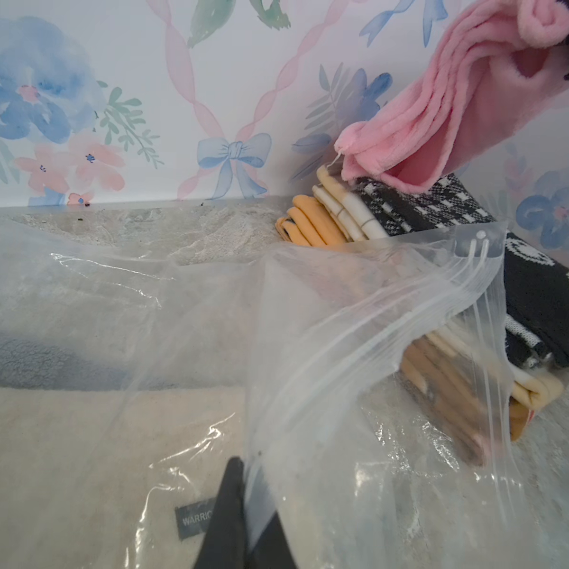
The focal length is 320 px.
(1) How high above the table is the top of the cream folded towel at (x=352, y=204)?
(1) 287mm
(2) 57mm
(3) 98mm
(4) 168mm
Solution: 3
